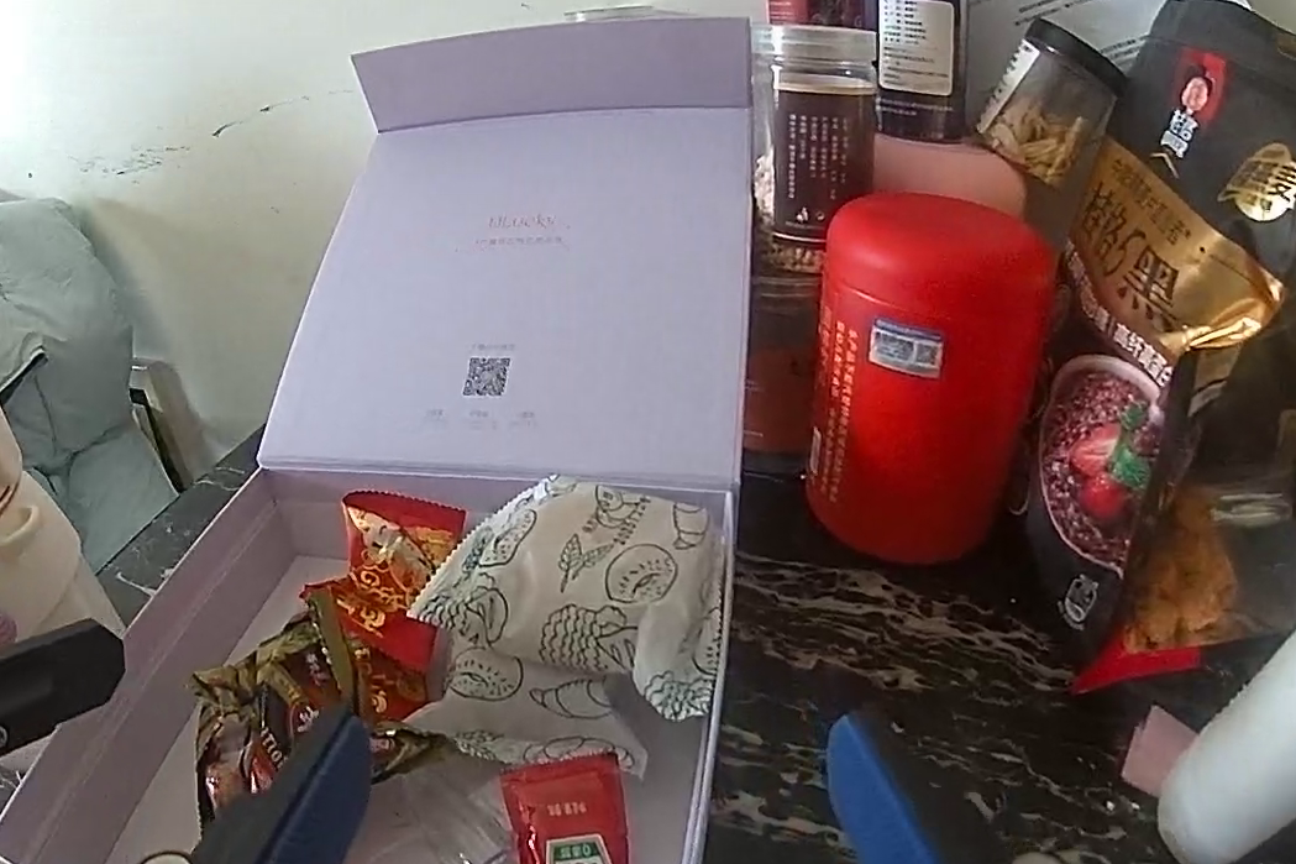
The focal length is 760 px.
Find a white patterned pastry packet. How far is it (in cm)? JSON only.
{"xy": [592, 611], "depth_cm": 23.1}
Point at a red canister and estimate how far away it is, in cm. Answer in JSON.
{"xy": [925, 377], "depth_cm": 27.6}
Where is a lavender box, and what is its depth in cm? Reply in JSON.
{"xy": [111, 749], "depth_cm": 23.9}
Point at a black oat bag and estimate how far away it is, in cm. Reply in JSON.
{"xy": [1185, 351], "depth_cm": 20.7}
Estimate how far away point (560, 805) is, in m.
0.222
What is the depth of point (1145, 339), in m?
0.234
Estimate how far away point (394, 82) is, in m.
0.376
